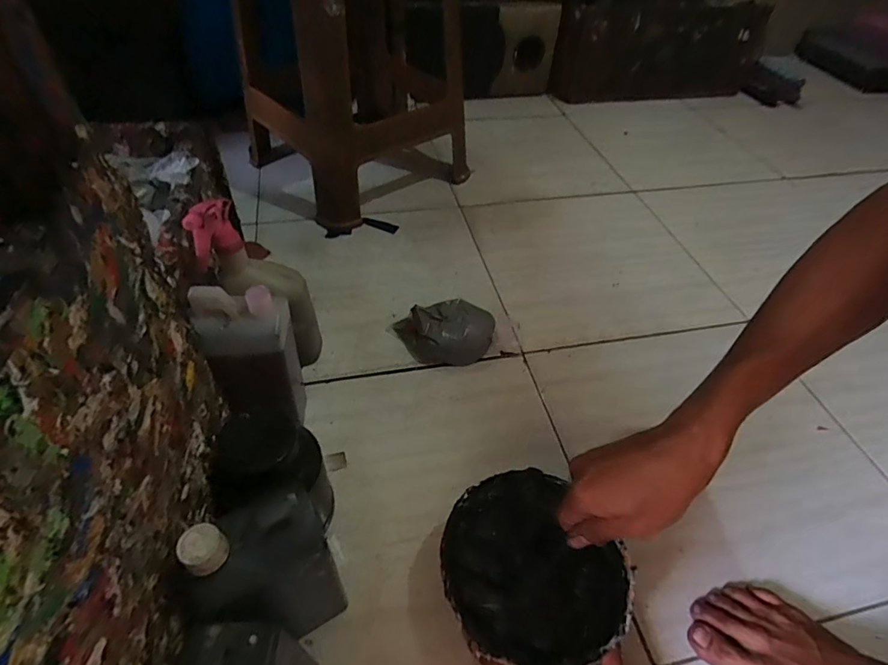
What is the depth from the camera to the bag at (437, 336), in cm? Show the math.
Edges: (391, 327), (495, 331)
Real size across the line of sight ≈ 15.3 cm
Size in the image = √((495 - 391)² + (331 - 327)²) = 104 px
Focal length ≈ 470 px
Depth = focal length × real size / size in the image = 470 × 15.3 / 104 = 69.1 cm
